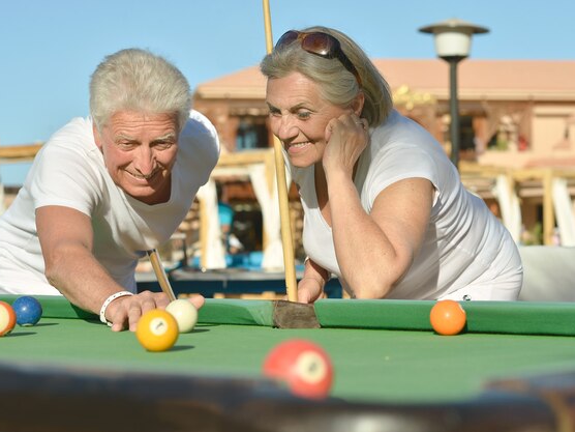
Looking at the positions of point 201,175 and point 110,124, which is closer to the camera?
point 110,124

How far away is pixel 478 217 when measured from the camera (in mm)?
6211

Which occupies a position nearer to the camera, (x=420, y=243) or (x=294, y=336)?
(x=294, y=336)

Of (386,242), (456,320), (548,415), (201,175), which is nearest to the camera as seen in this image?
(548,415)

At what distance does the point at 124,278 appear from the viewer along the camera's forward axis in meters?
7.38

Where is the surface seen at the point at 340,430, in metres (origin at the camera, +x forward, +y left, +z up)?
(1.82, -0.06, -0.24)

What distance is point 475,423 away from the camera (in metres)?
1.84

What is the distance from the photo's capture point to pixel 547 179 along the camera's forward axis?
33.4 m

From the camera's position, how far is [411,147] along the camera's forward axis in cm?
574

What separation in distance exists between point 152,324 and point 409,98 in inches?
1516

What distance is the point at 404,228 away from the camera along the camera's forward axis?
213 inches

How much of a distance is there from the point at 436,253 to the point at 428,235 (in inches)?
4.8

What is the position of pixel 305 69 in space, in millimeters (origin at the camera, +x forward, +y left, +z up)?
(5754, -64, 516)

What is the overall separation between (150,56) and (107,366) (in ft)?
13.1

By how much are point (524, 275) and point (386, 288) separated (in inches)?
185

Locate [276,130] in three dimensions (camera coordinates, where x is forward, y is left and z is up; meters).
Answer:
(5.90, 0.04, 0.31)

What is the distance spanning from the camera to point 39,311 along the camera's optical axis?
5093 mm

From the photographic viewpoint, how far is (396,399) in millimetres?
2018

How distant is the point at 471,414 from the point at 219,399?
0.32 metres

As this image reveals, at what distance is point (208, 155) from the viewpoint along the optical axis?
7.18 m

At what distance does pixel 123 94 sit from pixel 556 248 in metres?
5.23

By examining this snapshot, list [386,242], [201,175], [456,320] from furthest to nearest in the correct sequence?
[201,175]
[386,242]
[456,320]

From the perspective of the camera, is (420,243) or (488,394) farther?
(420,243)
